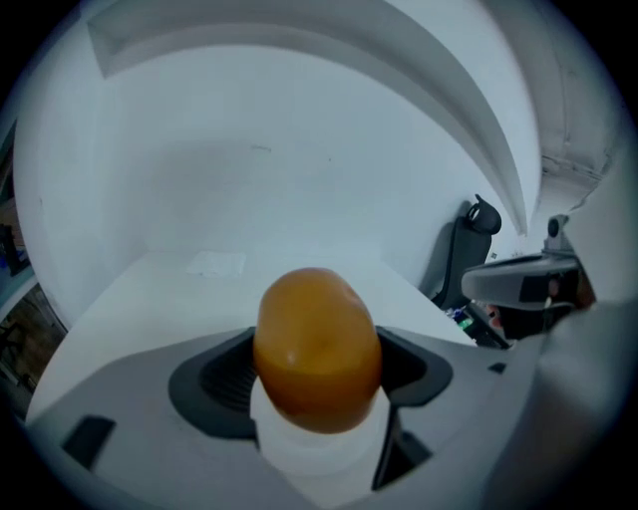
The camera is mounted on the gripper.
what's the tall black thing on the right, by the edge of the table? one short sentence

It looks like a black office chair with a headrest.

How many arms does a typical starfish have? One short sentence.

A typical starfish has five arms.

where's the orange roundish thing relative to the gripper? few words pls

Between the gripper's two black fingers

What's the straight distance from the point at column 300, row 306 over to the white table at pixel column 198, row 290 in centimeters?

29.9

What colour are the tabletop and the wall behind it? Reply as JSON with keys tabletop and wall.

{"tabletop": "white", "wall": "white"}

